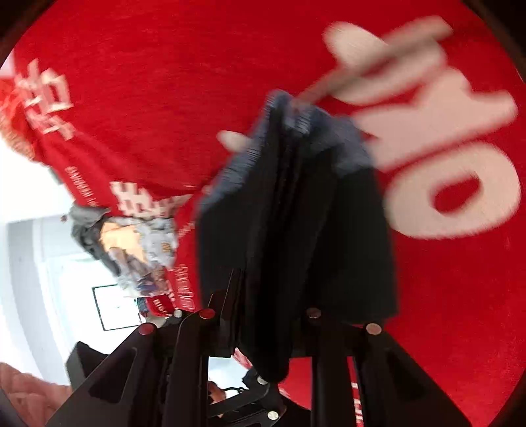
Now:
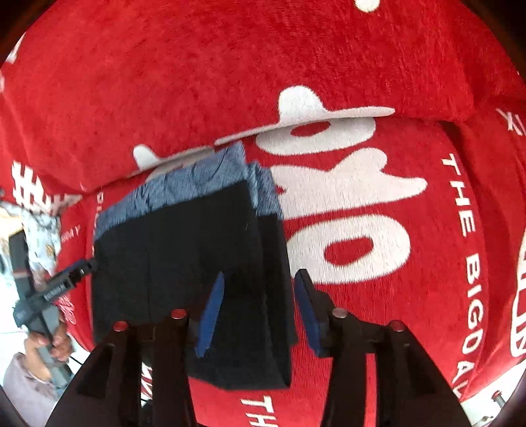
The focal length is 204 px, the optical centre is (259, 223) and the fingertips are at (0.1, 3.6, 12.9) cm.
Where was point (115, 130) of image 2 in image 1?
[198, 125]
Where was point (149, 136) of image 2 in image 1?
[229, 120]
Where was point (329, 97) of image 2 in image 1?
[376, 27]
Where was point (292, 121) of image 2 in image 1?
[357, 64]
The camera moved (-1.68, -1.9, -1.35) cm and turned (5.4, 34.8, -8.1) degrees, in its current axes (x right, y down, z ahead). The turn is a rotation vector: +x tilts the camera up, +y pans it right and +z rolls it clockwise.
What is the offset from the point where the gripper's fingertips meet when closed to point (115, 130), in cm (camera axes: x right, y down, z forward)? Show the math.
In image 1: (198, 125)
Lens distortion: too large to triangulate
Depth ~ 18.4 cm
Right of the camera ~ -17.6 cm
Down from the camera ~ -11.5 cm
From the fingertips = (right, down, depth) - fingertips = (-17.6, -11.5, 18.4) - (0.1, 3.6, 12.9) = (-17.7, -15.1, 5.5) cm
Between the fingers? no
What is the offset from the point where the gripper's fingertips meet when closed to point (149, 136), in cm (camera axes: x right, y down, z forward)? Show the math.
In image 1: (229, 120)
Lens distortion: too large to triangulate
Depth ~ 19.7 cm
Right of the camera ~ -12.8 cm
Down from the camera ~ -10.3 cm
From the fingertips = (right, down, depth) - fingertips = (-12.8, -10.3, 19.7) - (0.1, 3.6, 12.9) = (-12.9, -13.9, 6.8) cm
Between the fingers? no
